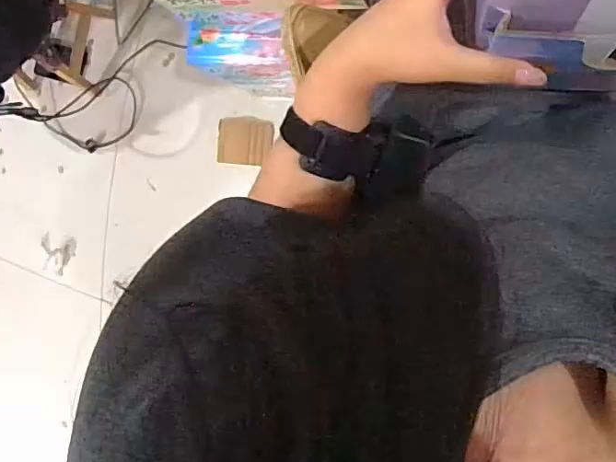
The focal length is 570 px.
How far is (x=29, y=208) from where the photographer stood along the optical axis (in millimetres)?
1170

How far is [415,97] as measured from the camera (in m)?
0.415

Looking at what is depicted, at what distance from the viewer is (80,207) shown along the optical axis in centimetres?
113.0

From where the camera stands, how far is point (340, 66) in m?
0.346
